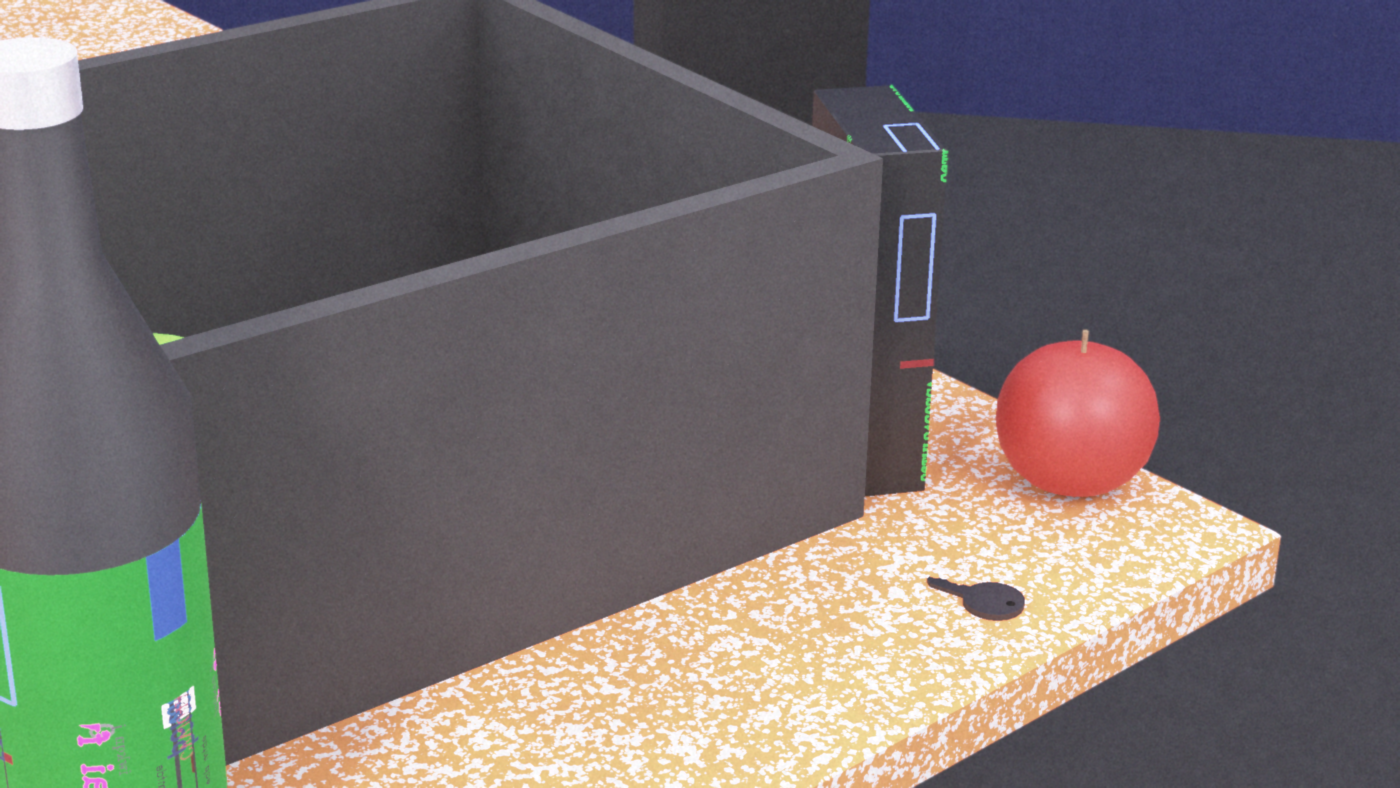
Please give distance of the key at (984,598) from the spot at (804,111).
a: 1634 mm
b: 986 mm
a
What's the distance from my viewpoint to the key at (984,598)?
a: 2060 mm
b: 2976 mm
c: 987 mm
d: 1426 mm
c
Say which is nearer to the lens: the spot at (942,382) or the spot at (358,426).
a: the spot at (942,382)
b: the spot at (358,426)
b
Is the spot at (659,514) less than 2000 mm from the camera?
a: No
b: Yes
b
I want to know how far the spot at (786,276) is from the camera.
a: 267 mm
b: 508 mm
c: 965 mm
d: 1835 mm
c
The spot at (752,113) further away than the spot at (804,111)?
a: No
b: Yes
a
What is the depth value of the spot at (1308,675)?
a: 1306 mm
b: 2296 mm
b
